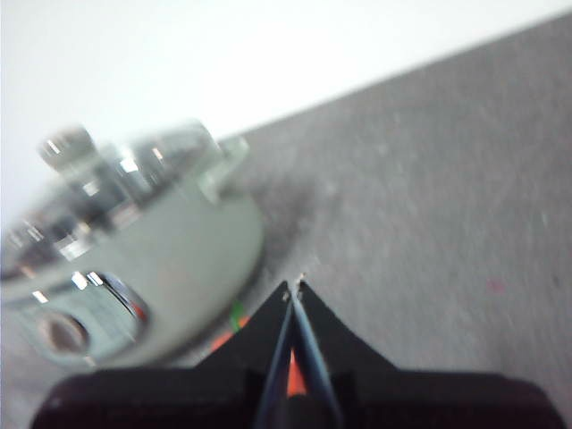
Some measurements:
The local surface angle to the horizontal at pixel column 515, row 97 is 0 deg.
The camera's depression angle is 28 deg.
